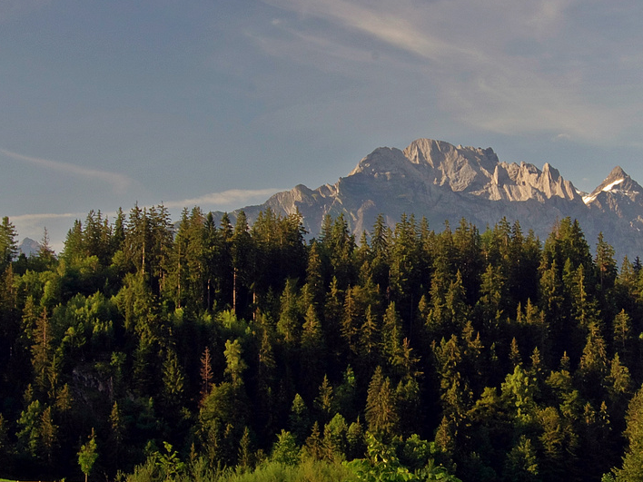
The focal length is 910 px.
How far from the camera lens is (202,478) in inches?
2523

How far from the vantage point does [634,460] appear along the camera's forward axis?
210 ft

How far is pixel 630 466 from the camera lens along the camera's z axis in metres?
63.7

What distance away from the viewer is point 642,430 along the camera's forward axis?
216 feet
